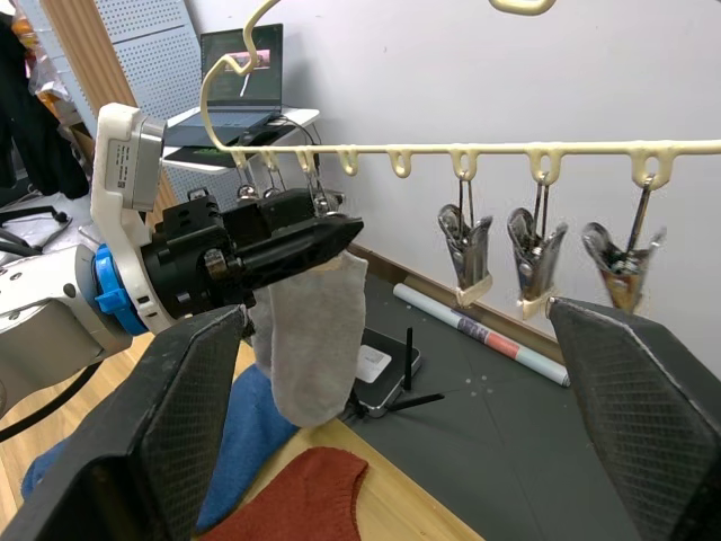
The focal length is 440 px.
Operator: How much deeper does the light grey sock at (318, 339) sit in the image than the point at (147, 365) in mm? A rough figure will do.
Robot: About 274 mm.
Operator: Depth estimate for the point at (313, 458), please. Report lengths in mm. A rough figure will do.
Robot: About 360 mm.
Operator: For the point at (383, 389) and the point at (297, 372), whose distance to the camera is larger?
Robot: The point at (383, 389).
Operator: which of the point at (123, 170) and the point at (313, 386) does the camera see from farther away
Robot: The point at (313, 386).
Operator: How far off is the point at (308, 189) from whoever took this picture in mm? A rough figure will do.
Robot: About 254 mm.
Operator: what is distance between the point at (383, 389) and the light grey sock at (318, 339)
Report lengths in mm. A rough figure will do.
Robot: About 781 mm.
